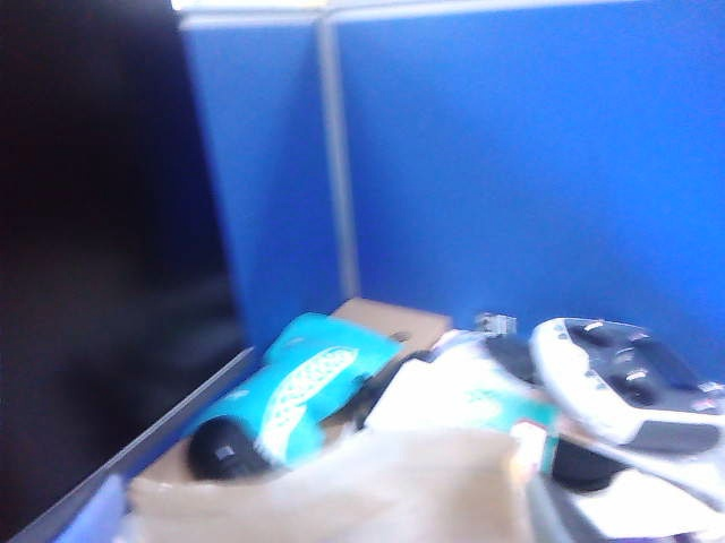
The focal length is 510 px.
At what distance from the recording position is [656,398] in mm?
489

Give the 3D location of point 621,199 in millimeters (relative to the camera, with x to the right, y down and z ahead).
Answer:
(275, -81, 571)

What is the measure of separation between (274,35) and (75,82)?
13.82 inches

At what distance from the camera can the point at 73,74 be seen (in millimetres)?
276

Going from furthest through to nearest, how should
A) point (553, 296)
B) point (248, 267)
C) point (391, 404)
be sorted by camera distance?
point (553, 296), point (248, 267), point (391, 404)

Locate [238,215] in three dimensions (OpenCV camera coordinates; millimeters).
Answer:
(-149, -64, 574)

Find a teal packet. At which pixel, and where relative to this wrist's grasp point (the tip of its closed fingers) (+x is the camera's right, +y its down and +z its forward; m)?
[307,390], offset (-0.061, 0.091, 0.466)

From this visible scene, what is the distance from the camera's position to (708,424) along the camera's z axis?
1.513 ft

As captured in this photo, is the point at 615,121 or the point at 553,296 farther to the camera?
the point at 553,296

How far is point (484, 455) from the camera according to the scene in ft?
0.633

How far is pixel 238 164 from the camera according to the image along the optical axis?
56.4 centimetres

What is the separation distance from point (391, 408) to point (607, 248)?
1.076ft

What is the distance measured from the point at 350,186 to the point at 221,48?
0.283 m

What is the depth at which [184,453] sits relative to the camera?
52.7 cm

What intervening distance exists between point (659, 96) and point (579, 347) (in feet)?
0.873

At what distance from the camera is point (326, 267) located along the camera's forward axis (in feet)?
2.513

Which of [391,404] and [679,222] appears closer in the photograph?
[391,404]

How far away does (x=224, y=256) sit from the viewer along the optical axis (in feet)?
1.324
